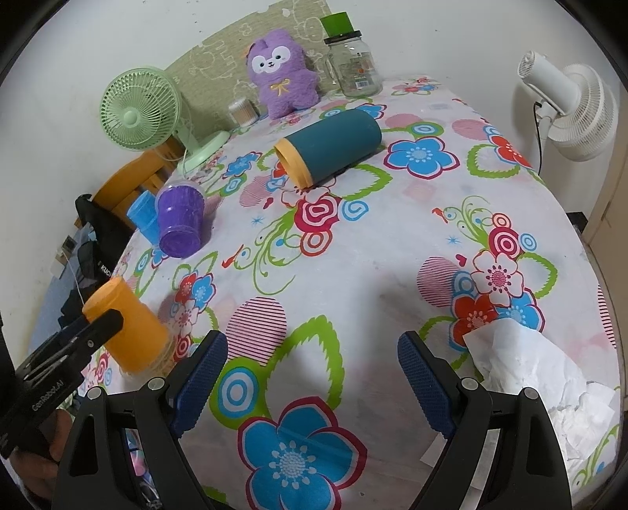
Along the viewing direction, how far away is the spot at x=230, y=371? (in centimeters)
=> 16.5 centimeters
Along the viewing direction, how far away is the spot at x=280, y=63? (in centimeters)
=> 36.4 centimeters
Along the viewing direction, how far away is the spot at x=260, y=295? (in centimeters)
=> 19.4 centimeters
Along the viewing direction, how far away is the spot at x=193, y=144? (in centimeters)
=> 50.9 centimeters
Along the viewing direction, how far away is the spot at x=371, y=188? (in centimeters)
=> 21.5 centimeters
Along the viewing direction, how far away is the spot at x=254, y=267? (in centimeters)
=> 21.5 centimeters
